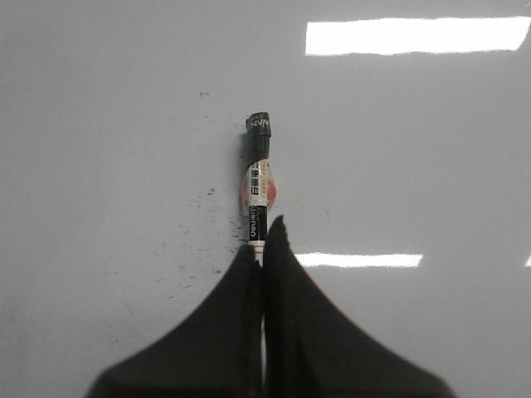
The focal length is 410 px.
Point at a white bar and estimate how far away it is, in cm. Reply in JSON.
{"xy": [387, 36], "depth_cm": 38.7}
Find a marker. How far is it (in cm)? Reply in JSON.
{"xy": [259, 191], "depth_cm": 31.0}
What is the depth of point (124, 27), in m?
0.384
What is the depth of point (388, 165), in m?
0.359
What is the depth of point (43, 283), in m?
0.330
